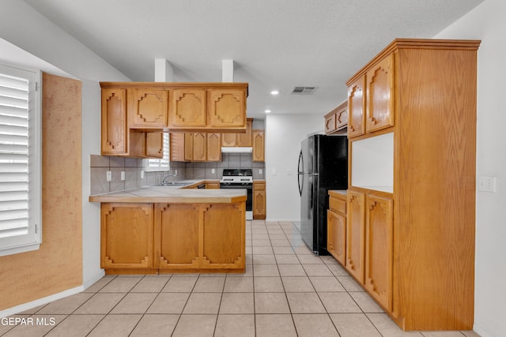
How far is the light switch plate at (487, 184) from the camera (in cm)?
160.6
